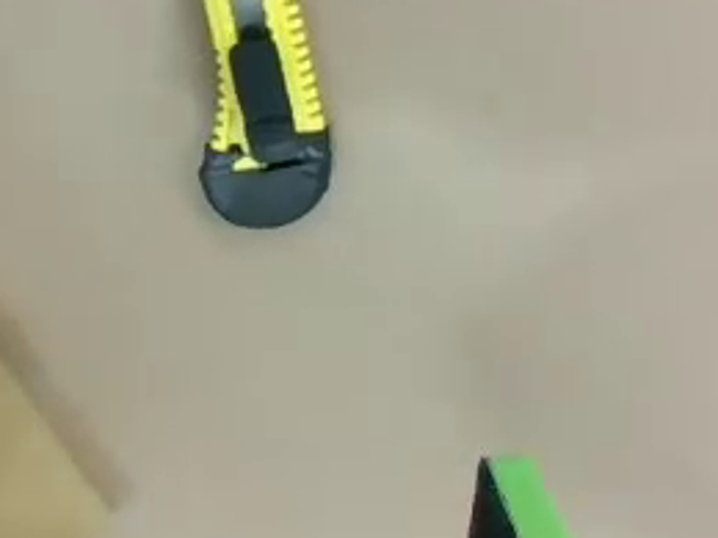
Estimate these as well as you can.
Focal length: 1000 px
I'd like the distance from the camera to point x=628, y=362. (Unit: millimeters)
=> It's about 314 millimeters away.
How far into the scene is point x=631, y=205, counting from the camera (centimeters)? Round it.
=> Maybe 29 centimeters.
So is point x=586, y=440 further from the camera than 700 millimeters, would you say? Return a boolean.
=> false
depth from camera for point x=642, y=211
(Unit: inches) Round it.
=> 11 inches from the camera.
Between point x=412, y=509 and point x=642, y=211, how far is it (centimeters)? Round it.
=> Straight line: 13 centimeters.
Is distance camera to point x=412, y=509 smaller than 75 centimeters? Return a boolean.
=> true
